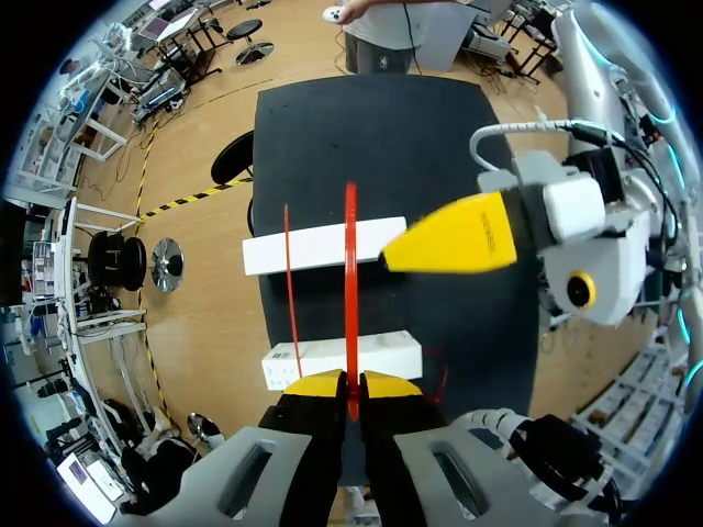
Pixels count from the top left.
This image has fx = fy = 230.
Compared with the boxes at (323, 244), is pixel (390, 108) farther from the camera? Yes
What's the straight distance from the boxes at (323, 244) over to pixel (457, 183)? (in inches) 13.9 inches
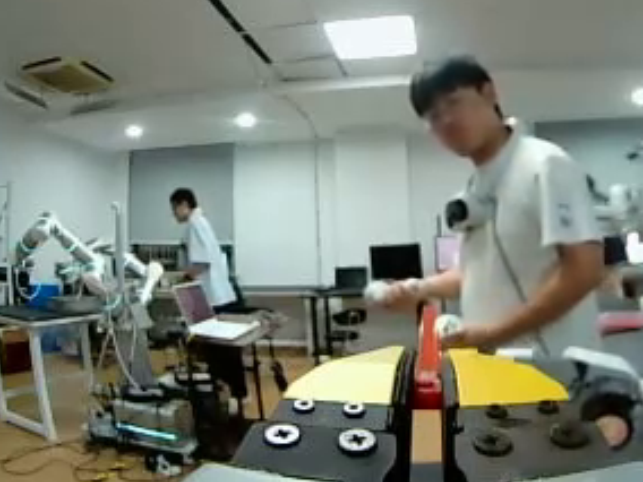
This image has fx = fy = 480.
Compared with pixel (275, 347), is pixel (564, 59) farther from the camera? No
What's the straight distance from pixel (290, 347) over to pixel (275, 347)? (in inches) 7.3 inches
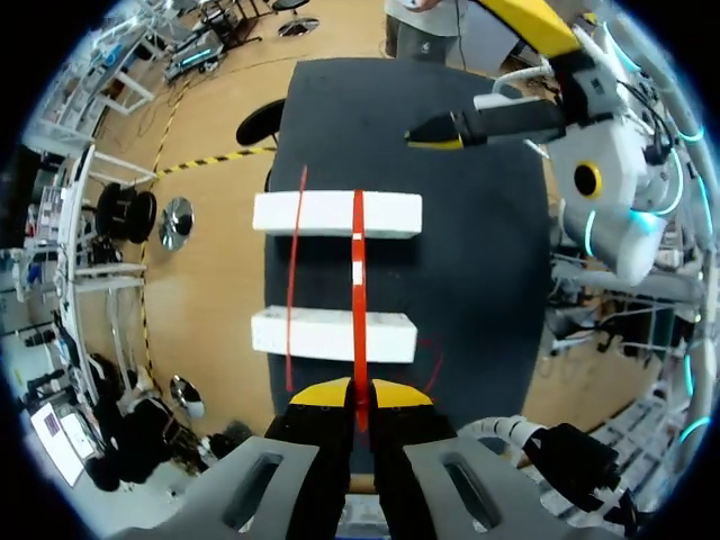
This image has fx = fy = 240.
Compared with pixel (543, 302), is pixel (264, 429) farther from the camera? Yes
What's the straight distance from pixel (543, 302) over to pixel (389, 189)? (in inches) 18.8 inches
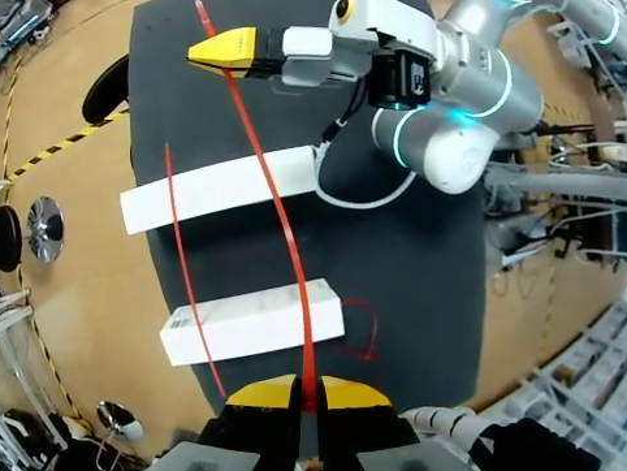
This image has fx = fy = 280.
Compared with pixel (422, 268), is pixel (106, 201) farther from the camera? Yes
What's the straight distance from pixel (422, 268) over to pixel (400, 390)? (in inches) 12.0 inches
